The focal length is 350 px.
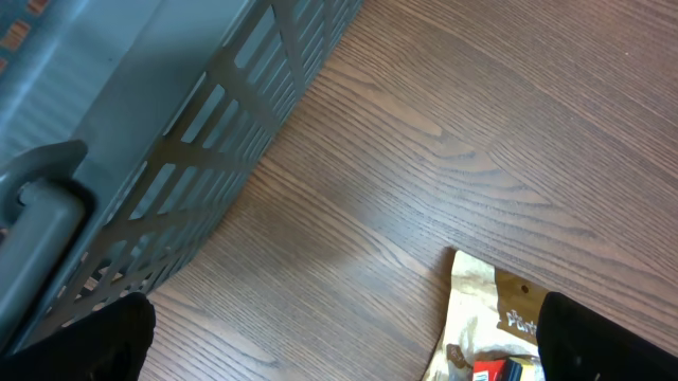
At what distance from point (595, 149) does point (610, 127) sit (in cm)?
2.8

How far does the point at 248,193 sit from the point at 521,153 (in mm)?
278

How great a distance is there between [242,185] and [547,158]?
304 millimetres

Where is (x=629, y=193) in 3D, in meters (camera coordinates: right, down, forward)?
(0.295, 0.002, 0.347)

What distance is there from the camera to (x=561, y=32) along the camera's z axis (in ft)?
1.141

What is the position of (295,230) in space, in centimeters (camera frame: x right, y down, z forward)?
(-4.5, 3.8, 34.3)

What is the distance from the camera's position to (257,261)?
34.3cm

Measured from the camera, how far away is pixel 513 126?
346 millimetres

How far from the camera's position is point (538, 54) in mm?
347

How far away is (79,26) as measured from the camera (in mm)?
333

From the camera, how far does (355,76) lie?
1.132ft

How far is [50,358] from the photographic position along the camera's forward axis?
0.062 m

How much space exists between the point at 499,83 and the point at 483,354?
264 millimetres

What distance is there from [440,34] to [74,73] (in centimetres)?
36.5

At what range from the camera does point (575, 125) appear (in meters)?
0.347

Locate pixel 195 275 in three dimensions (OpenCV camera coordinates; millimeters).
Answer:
(-145, 84, 342)

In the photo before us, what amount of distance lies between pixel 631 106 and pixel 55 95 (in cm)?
57.7

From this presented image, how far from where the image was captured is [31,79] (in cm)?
33.2
